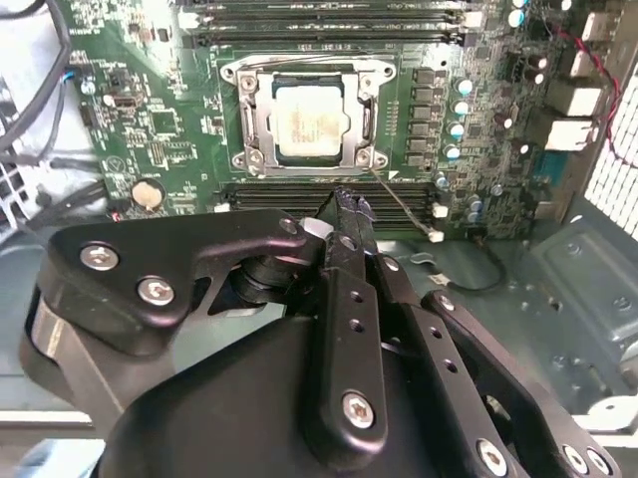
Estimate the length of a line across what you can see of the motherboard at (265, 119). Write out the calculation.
Real size ≈ 30.1 cm
Endpoints: (83, 119), (594, 119)
Apparent size = 594 − 83 = 511 px
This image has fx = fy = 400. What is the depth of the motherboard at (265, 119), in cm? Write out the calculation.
Depth = focal length × real size ÷ apparent size = 400 × 30.1 ÷ 511 = 23.6 cm
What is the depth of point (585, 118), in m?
0.22
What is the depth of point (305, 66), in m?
0.23
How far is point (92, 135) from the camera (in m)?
0.26
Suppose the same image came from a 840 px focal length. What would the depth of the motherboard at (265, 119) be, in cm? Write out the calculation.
Depth = focal length × real size ÷ apparent size = 840 × 30.1 ÷ 511 = 49.5 cm
